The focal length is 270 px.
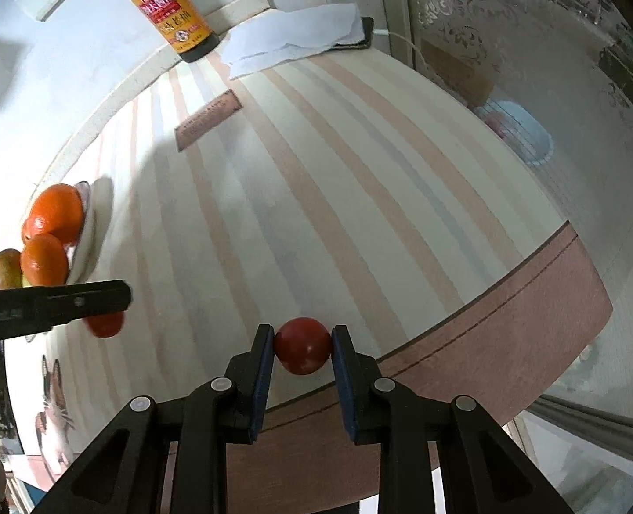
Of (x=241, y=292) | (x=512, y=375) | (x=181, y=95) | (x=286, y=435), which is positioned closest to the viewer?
(x=512, y=375)

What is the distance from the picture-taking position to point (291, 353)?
0.112 metres

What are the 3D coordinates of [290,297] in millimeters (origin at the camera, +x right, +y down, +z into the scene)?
(-14, 22, 149)

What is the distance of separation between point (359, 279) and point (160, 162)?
0.219m

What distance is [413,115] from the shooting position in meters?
0.164

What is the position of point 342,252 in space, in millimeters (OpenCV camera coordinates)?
(14, -2, 149)

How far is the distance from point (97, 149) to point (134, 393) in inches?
14.84

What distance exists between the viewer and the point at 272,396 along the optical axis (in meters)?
0.134

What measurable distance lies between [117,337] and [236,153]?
0.598 feet

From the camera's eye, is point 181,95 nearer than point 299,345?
No

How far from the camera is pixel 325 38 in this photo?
0.658ft

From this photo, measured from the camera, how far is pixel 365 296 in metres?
0.139

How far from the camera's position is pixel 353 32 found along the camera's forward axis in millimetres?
197

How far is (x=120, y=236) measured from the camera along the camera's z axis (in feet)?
0.690

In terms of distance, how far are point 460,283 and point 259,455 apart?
14.8cm

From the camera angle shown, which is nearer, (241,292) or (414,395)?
(414,395)

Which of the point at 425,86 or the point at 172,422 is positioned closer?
the point at 172,422

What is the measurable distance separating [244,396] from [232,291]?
0.095 meters

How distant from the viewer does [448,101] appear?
0.161 metres

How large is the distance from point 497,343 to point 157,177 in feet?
0.949

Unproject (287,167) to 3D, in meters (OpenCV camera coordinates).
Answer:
(-0.019, -0.060, 0.176)

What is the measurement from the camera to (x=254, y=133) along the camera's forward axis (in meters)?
0.196

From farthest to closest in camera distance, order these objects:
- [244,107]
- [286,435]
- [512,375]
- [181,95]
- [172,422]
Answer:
[181,95] → [244,107] → [286,435] → [512,375] → [172,422]
